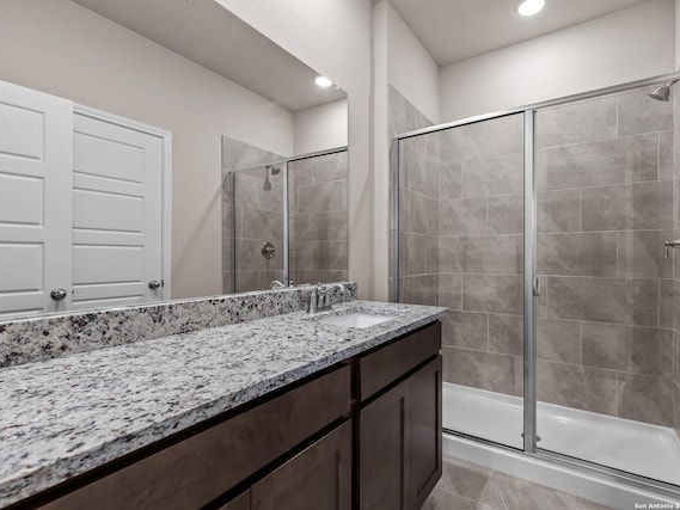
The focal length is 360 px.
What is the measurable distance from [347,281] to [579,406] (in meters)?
1.66

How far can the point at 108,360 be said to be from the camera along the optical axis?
2.87 feet

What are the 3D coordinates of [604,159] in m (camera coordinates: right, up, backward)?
(1.59, 0.58, -2.07)

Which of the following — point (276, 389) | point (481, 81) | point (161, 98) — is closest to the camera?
point (276, 389)

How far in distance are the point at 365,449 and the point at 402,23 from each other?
2.49 m

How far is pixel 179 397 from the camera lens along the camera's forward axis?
639mm

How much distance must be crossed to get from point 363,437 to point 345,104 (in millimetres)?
1648

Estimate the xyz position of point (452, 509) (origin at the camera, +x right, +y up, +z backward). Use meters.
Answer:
(0.50, -1.14, -1.57)

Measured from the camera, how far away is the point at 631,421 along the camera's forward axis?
79.1 inches

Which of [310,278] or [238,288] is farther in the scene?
[310,278]

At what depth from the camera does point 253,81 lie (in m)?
1.48

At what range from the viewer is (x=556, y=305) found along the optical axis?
2186 millimetres

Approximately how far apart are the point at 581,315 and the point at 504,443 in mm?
919

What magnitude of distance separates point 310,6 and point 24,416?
6.27 ft

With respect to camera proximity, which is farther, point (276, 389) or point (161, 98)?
point (161, 98)

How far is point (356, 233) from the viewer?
2076 mm

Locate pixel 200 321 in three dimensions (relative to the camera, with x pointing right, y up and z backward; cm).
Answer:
(-47, -22, -122)

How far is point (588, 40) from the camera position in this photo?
7.42 ft

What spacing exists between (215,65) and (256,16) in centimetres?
35

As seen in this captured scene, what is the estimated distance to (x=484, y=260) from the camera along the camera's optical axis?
2485mm

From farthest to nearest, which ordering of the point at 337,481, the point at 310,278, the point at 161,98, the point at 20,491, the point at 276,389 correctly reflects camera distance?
1. the point at 310,278
2. the point at 161,98
3. the point at 337,481
4. the point at 276,389
5. the point at 20,491

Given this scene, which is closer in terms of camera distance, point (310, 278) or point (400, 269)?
point (310, 278)

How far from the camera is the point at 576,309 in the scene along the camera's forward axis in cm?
215
